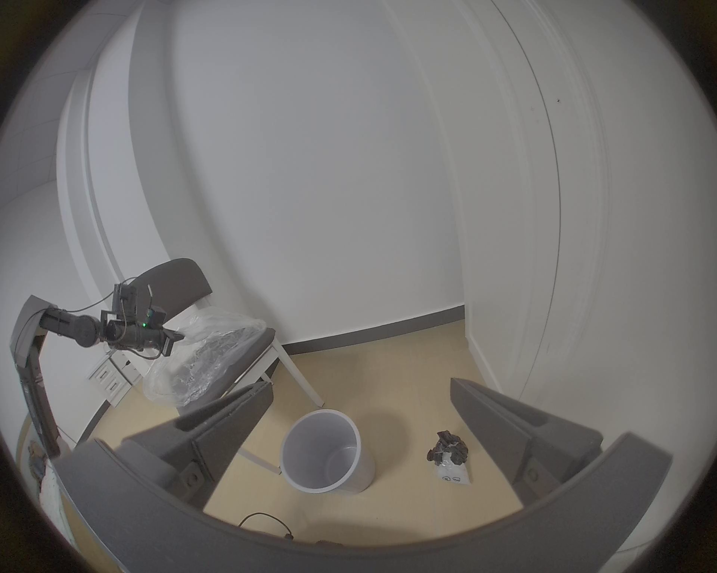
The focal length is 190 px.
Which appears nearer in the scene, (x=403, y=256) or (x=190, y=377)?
(x=190, y=377)

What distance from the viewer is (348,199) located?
726 mm

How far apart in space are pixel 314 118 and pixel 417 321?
1.024 metres

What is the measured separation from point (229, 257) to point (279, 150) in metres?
0.575

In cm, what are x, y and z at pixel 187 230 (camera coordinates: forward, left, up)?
(67.8, 78.2, 25.9)

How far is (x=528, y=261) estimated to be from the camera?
254 millimetres

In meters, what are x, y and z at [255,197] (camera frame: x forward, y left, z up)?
(0.733, 0.449, 0.394)

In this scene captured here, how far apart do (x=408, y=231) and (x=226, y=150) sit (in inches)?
34.74

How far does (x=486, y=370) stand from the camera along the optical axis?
1.800ft

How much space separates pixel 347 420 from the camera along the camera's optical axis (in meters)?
0.442

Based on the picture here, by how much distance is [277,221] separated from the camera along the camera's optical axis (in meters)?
0.780

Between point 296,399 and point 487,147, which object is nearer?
point 487,147

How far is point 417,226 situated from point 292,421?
99.3 cm

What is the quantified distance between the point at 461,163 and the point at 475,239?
19.3 centimetres

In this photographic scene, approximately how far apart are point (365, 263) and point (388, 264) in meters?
0.101

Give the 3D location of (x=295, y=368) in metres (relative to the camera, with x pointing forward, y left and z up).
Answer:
(0.663, 0.235, -0.301)

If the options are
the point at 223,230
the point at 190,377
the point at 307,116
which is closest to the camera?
the point at 190,377

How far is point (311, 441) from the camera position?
0.492 meters

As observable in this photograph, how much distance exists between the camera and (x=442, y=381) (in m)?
0.694

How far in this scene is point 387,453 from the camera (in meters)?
0.518

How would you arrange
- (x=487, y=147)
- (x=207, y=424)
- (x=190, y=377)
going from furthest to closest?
(x=190, y=377) → (x=487, y=147) → (x=207, y=424)

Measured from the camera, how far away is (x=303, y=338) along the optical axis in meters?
1.074

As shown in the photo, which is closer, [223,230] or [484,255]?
[484,255]
